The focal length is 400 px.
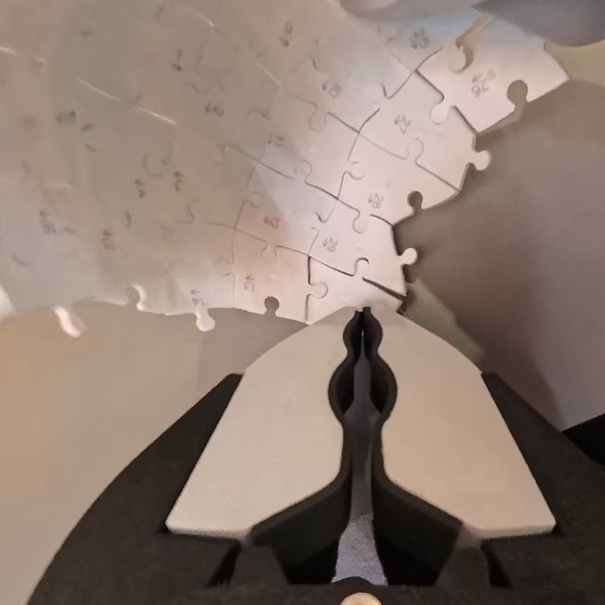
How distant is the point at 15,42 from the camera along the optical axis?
0.079 metres

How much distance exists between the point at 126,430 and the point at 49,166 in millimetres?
119

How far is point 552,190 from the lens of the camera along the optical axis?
0.134 metres

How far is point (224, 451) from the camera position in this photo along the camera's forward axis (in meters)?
0.077

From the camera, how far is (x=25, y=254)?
0.276 feet

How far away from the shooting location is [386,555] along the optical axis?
0.416 feet

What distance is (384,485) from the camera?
0.066 m

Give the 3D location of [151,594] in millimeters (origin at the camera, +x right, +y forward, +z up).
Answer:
(-20, 56, -40)

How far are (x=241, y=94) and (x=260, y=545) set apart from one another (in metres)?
0.113

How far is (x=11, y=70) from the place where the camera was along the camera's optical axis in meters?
0.079

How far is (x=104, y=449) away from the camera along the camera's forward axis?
0.177 m

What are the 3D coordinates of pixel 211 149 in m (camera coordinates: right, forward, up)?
(-0.023, 0.124, 0.042)

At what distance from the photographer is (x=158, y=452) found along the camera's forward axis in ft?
0.258

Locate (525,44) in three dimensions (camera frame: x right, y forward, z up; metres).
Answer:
(0.060, 0.105, 0.068)
